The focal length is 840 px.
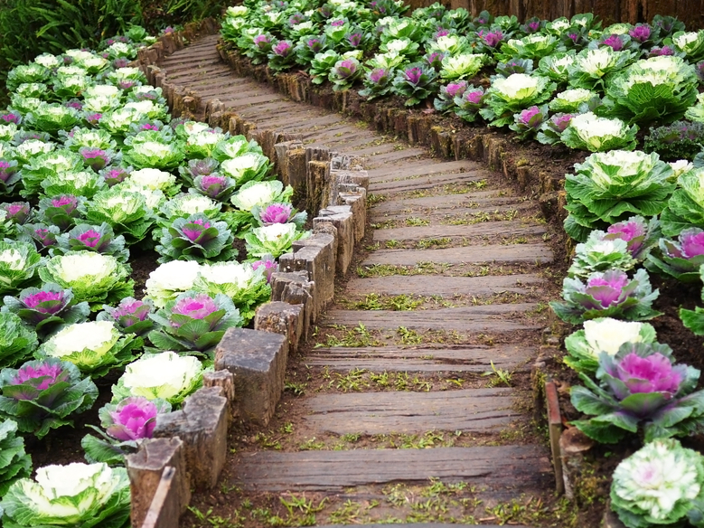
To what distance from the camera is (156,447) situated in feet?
7.38

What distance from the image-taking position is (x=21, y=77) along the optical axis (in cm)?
833

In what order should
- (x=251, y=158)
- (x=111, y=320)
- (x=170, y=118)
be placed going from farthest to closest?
1. (x=170, y=118)
2. (x=251, y=158)
3. (x=111, y=320)

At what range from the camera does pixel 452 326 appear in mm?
3263

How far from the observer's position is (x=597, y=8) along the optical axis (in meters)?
6.08

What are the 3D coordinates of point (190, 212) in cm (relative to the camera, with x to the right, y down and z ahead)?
(-82, -26, 427)

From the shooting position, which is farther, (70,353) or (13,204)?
(13,204)

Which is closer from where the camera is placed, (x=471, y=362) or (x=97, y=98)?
(x=471, y=362)

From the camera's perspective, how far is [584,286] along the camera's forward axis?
268cm

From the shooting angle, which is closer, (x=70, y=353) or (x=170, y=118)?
(x=70, y=353)

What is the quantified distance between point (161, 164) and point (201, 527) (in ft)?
11.5

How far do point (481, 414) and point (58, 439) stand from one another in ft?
5.16

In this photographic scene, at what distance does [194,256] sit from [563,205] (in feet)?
5.73

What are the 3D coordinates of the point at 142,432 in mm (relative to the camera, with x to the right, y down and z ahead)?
(-640, 515, 2582)

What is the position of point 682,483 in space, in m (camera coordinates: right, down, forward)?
(0.73, 0.48, 1.84)

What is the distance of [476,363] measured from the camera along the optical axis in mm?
2999

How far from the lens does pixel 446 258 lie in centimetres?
382

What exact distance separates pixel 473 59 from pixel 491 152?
114 centimetres

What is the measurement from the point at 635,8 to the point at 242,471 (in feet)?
15.3

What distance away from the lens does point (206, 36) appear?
10008 mm

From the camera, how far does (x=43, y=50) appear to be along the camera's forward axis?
10279 millimetres

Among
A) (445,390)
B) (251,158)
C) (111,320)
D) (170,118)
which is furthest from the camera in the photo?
(170,118)

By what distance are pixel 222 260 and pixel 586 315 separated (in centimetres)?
209
